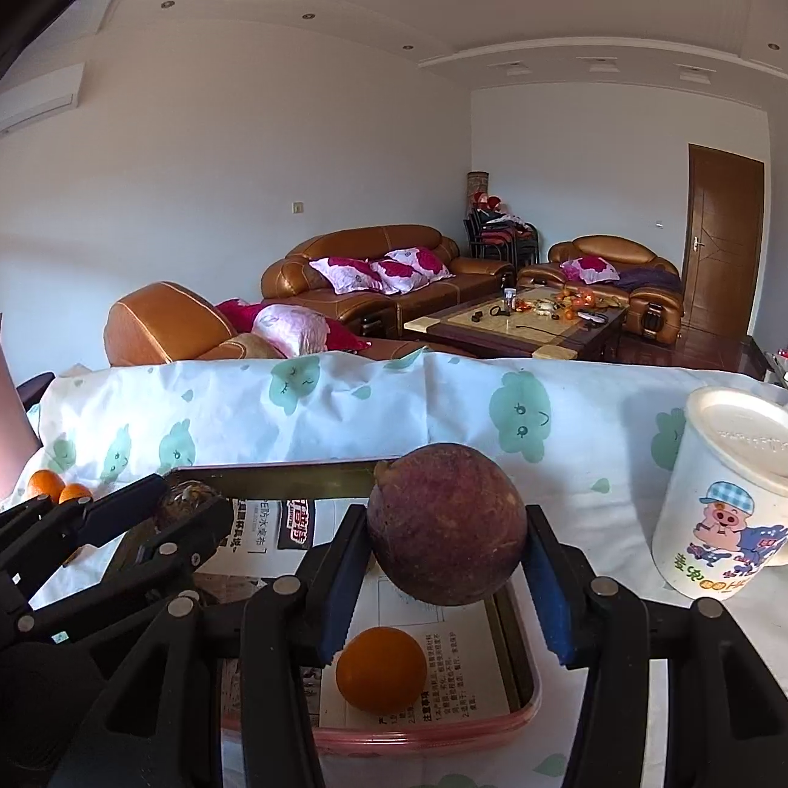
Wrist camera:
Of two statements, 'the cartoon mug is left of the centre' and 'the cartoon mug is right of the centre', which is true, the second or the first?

the second

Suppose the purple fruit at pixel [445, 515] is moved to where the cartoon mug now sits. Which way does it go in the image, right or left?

right

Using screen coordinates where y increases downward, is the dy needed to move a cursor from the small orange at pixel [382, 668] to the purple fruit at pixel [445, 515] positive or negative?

negative

